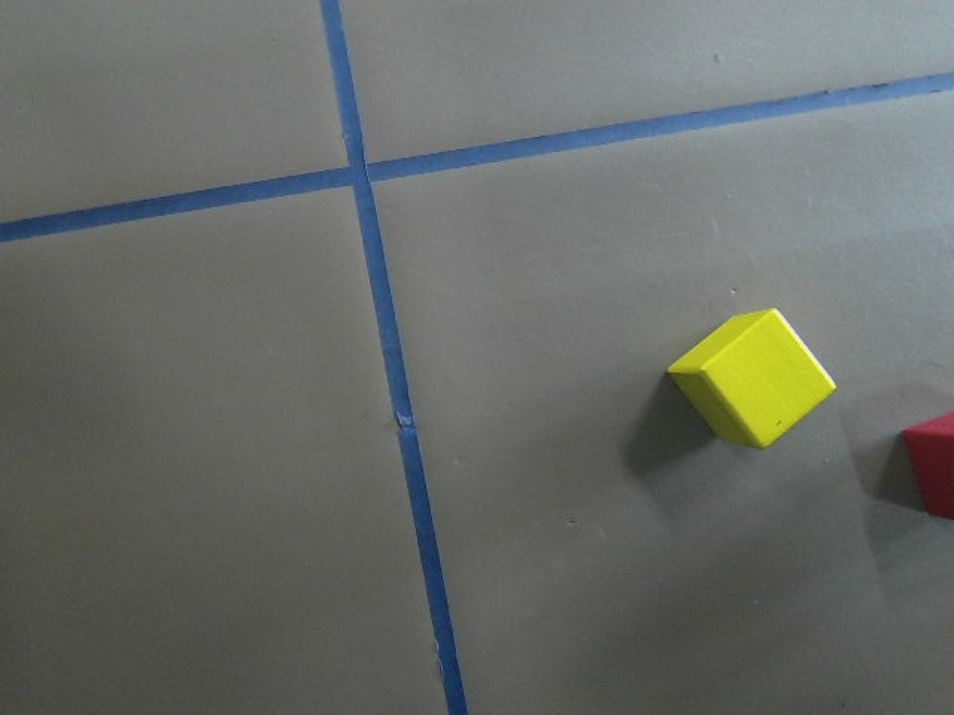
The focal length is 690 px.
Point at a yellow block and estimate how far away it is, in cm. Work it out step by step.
Location: (750, 379)
Opposite edges: (703, 418), (801, 340)
Span in pixels = √((801 - 703)² + (418 - 340)²) = 125 px
Real span ≈ 6.2 cm
Depth = focal length · real span / span in pixels = 690 · 6.2 / 125 = 34.2 cm
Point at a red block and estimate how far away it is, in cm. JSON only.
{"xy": [929, 440], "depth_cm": 36.3}
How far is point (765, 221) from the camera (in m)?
0.381
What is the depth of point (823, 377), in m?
0.330
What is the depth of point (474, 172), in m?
0.370
